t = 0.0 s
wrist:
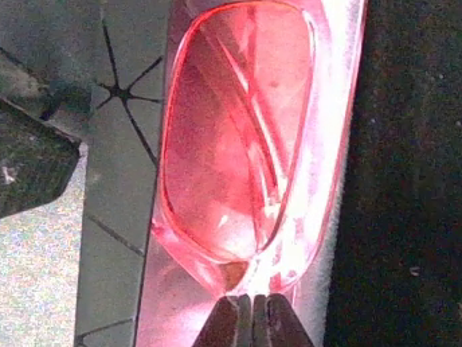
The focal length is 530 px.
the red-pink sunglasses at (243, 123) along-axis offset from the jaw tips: 0.02 metres
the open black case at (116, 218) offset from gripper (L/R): 0.03 metres to the left
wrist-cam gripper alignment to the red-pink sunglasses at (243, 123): 0.00 metres to the left / 0.03 metres up
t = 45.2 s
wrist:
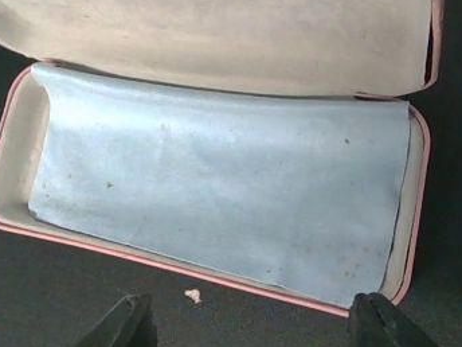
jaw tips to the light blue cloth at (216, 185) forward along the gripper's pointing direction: 0.09 metres
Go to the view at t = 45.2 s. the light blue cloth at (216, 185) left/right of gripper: Left
